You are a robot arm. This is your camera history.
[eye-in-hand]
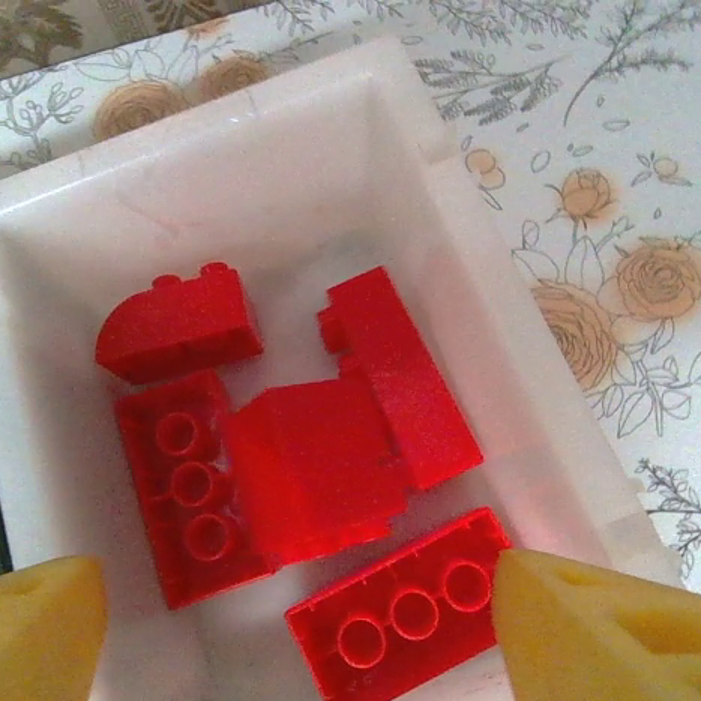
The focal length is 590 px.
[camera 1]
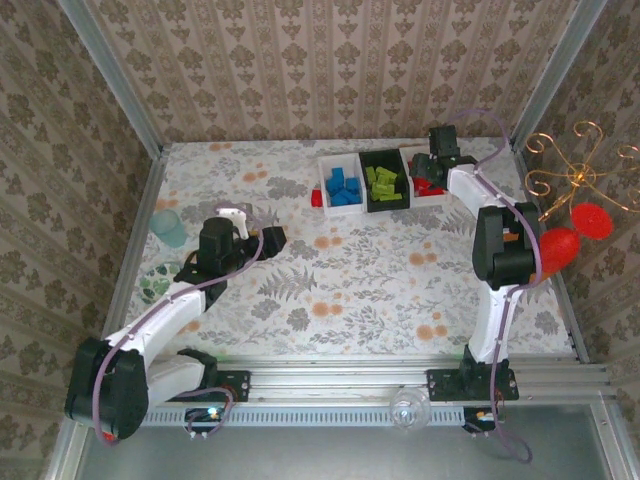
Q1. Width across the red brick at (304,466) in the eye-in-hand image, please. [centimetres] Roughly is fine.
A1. The breadth of the red brick at (304,466) in the eye-in-hand image is about 4 cm.

